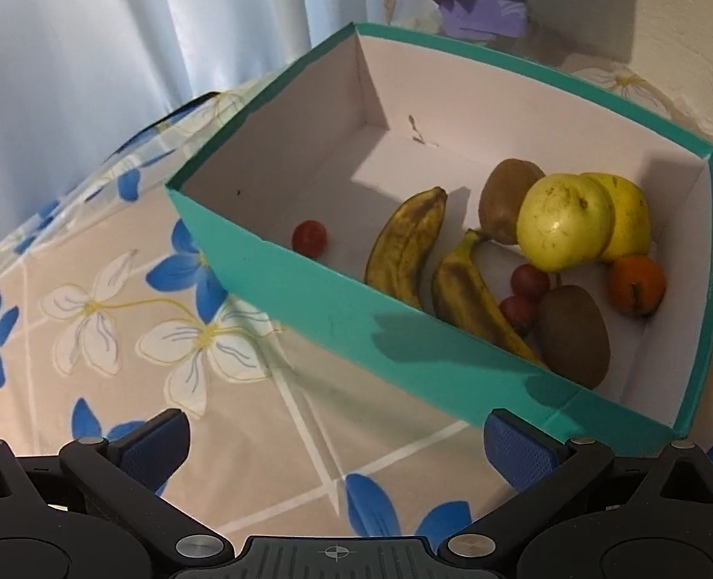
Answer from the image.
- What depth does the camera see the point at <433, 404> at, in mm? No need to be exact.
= 269
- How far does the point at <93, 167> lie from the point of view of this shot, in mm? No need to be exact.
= 453
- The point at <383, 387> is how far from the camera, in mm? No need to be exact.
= 280
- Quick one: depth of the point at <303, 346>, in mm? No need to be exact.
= 299
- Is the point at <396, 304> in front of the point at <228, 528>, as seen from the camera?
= Yes.
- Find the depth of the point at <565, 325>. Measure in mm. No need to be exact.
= 257
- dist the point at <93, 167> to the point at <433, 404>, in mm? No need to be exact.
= 444
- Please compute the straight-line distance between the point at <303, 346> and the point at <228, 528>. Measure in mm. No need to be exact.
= 127
